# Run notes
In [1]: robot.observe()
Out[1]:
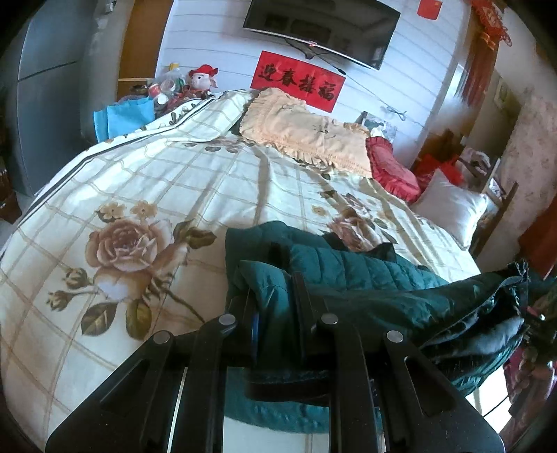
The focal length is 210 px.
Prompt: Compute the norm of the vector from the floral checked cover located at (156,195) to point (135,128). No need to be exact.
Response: 578 mm

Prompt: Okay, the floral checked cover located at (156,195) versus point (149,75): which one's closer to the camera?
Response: the floral checked cover located at (156,195)

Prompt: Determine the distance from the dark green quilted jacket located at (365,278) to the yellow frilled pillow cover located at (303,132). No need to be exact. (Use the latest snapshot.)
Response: 802 mm

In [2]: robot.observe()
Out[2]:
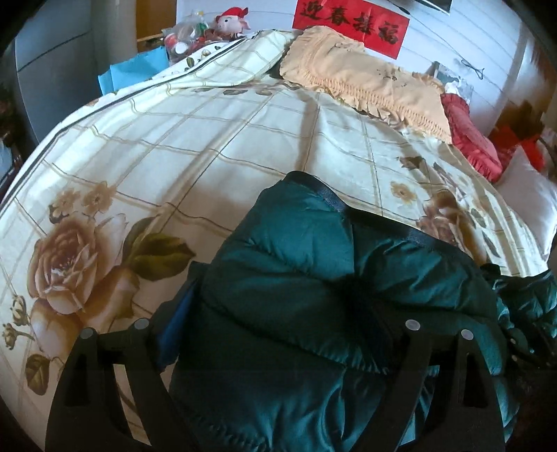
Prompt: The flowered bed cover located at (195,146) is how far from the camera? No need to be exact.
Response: 260 mm

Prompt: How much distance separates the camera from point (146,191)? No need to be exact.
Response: 206 mm

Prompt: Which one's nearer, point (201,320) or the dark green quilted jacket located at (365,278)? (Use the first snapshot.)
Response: point (201,320)

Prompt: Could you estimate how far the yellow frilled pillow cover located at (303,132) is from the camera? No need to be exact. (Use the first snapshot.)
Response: 908 mm

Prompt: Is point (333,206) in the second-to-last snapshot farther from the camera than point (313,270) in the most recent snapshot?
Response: yes

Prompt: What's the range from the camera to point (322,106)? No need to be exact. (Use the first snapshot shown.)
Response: 1073 mm

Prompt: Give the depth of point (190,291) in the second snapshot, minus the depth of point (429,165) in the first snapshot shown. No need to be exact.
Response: -964 mm

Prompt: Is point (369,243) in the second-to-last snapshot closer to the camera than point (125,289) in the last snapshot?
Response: no

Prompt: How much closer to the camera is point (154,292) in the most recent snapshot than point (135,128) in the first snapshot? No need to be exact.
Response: 548 mm

